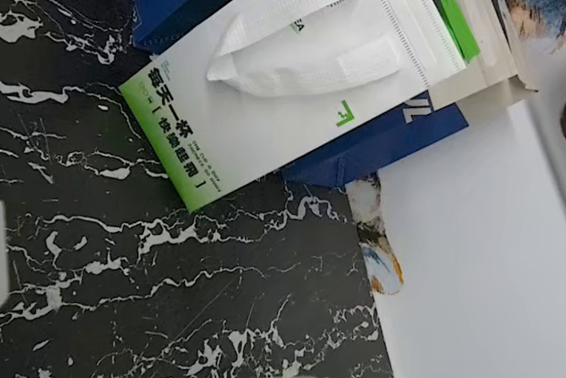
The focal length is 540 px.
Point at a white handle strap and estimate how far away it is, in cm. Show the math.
Pixel: (366, 64)
Edge pixels: (225, 81), (402, 58)
Size in the image = √((402 − 225)² + (81 − 58)²) = 178 px
Actual size ≈ 12.6 cm
Depth = focal length × actual size ÷ size in the image = 540 × 12.6 ÷ 178 = 38.2 cm
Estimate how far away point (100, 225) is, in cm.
40.4
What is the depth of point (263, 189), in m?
0.56
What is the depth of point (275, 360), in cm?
49.5
